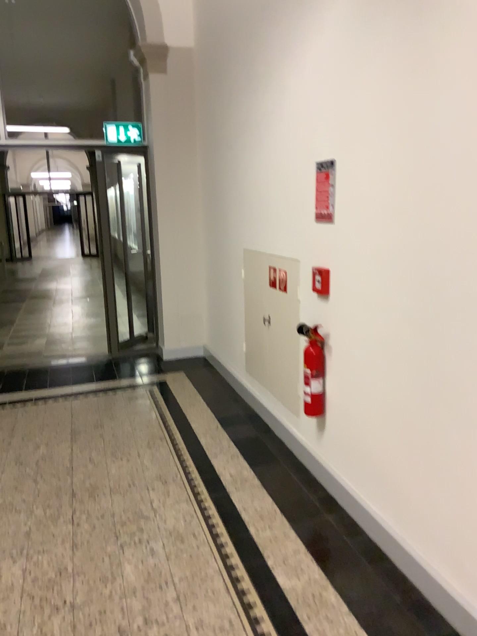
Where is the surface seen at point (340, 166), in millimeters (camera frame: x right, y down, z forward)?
(496, -696, 2533)

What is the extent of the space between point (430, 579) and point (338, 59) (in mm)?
2253

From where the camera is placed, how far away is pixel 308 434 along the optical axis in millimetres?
3074

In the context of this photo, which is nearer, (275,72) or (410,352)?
(410,352)

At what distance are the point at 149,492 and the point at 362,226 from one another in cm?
185

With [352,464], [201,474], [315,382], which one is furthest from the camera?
[201,474]

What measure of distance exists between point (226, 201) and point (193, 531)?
281 cm

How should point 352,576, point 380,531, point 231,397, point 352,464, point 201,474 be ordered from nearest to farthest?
point 352,576, point 380,531, point 352,464, point 201,474, point 231,397

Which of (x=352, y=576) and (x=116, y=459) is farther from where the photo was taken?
(x=116, y=459)

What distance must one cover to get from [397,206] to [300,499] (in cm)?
164

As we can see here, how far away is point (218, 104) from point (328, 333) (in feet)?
8.63

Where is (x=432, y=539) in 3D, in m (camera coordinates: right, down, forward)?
(0.75, 0.88, 2.02)

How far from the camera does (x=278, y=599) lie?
2107 mm

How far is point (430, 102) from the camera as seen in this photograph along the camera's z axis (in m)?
1.86

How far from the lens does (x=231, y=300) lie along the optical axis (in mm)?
4547

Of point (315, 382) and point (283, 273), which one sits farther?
point (283, 273)

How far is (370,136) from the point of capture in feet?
7.38

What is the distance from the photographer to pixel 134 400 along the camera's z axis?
4422 mm

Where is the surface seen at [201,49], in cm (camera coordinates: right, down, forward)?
(-34, -245, 494)

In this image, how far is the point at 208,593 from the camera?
2.14 metres

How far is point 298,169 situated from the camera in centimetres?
298

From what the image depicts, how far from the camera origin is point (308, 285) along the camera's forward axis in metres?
2.96

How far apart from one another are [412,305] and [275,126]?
5.53 ft
